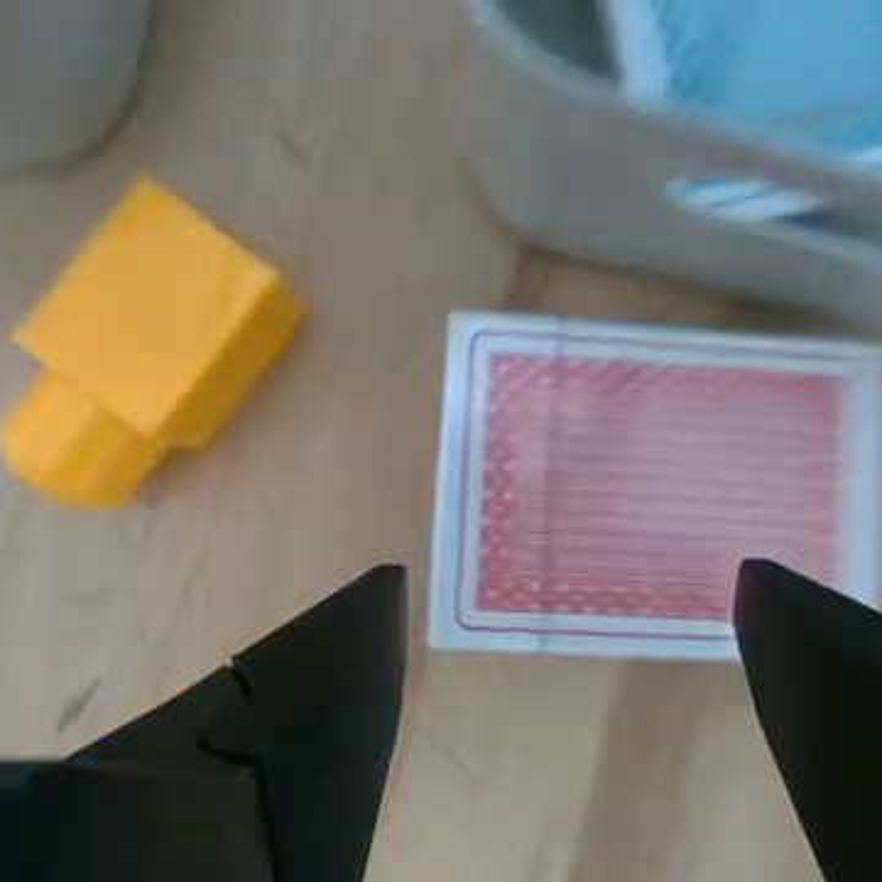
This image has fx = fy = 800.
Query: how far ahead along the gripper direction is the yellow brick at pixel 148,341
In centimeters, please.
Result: Approx. 4 centimeters.
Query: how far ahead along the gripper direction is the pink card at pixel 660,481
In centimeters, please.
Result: Approx. 5 centimeters.
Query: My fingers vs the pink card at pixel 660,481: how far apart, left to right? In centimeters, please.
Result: Right by 2 centimeters.
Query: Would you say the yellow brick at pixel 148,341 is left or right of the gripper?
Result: Left.
